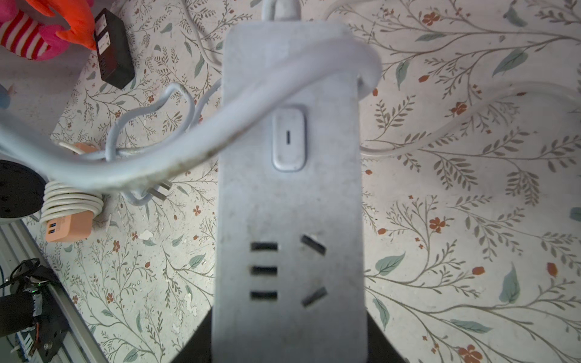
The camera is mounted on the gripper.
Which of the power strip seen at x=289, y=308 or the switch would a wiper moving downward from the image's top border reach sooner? the switch
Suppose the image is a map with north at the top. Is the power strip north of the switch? no
